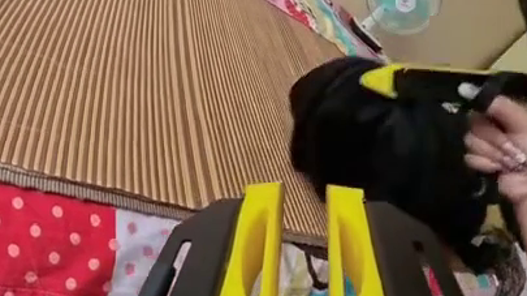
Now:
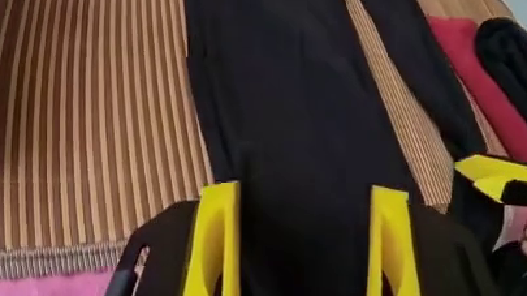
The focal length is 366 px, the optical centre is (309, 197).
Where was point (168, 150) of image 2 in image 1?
[17, 110]
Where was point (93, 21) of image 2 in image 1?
[0, 27]
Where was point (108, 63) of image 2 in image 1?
out of view
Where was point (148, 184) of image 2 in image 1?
out of view
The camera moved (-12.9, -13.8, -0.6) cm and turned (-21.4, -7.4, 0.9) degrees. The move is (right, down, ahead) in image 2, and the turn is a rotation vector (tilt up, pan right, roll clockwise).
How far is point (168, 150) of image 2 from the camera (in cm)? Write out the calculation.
In image 1: (17, 110)
Lens distortion: too large to triangulate
Depth by eye ≈ 25.7 cm
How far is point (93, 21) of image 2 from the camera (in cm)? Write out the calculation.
In image 1: (0, 27)
Lens distortion: too large to triangulate
Depth by eye ≈ 25.0 cm
